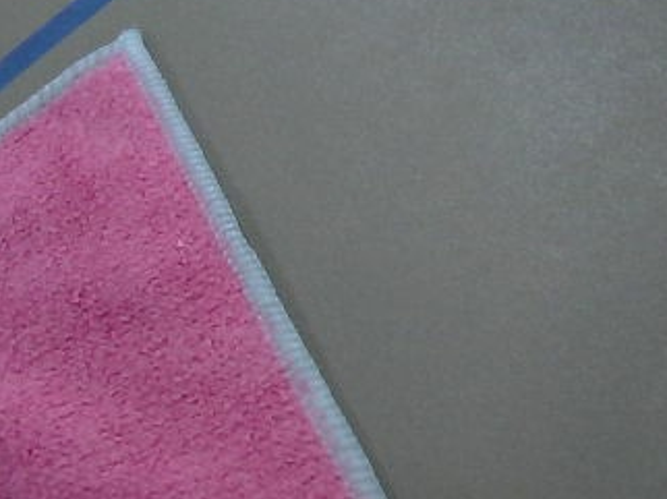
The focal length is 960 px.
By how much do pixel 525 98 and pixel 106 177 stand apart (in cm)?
10.9

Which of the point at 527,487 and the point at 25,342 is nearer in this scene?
the point at 527,487

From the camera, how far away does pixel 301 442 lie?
0.199 metres

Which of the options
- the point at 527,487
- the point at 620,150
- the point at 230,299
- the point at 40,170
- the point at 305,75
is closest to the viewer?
the point at 527,487

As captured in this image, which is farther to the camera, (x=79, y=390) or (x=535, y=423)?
(x=79, y=390)

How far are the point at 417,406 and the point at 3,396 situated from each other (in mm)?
103

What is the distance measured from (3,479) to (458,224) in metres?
0.119

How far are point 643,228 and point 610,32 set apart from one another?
0.049m

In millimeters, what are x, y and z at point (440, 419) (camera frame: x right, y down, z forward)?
(22, 35, 192)

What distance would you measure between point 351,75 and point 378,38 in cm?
1.1

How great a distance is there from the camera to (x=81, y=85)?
27.2cm

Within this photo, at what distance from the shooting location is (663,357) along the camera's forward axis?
17.9 centimetres

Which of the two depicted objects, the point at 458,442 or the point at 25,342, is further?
the point at 25,342

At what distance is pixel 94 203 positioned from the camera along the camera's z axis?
0.251m

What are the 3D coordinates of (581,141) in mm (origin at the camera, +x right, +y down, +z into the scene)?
(53, -23, 205)

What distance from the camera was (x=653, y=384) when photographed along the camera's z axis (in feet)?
0.583

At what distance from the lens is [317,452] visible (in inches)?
7.76

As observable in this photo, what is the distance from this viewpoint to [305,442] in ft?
0.653

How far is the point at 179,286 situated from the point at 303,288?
0.031 metres

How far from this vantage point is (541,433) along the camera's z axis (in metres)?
0.182

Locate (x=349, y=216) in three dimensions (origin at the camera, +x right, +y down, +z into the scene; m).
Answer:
(0.004, -0.007, 0.221)

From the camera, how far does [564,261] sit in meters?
0.195

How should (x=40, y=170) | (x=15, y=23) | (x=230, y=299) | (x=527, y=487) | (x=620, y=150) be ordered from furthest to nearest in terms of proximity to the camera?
(x=15, y=23)
(x=40, y=170)
(x=230, y=299)
(x=620, y=150)
(x=527, y=487)
